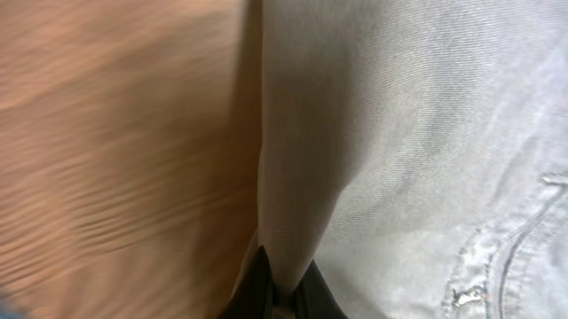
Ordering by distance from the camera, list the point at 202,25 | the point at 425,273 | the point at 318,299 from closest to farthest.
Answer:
the point at 318,299
the point at 202,25
the point at 425,273

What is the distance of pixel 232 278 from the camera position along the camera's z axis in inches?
6.75

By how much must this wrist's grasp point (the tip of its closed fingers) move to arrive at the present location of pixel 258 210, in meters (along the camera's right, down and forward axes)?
(-0.014, -0.006, 0.065)

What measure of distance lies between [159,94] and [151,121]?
15 millimetres

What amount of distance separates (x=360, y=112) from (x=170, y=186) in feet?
0.35

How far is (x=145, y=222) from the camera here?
0.531 feet

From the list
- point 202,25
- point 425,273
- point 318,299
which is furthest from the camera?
point 425,273

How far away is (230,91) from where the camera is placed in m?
0.14

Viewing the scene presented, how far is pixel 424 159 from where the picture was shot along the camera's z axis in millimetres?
151

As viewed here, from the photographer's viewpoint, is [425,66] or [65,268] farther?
[65,268]

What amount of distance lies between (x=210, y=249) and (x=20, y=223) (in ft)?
0.35

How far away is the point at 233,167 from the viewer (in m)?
0.15

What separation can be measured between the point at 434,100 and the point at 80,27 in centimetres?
17.8

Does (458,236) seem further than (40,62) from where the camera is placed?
Yes

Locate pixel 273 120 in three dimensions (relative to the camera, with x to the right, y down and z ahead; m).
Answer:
(-0.006, -0.020, 0.147)

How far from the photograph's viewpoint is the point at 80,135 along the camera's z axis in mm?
149

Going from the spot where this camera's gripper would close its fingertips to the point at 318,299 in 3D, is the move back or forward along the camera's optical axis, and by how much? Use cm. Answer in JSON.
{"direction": "back", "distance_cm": 3.4}

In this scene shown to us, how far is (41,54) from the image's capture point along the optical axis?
139mm

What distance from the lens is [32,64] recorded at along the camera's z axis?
14.0 cm

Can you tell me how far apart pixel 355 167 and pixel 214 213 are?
3.18 inches

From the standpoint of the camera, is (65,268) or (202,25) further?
(65,268)

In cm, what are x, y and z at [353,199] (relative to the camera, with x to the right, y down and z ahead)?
(3.6, 2.1, 15.2)

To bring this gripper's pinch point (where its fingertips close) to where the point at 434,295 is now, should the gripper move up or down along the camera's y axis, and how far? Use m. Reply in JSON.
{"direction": "down", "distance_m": 0.048}

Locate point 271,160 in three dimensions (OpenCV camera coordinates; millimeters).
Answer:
(-7, 0, 150)

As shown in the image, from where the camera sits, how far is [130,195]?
158 millimetres

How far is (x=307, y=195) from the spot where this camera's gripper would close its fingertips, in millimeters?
56

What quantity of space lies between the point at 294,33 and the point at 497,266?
0.18m
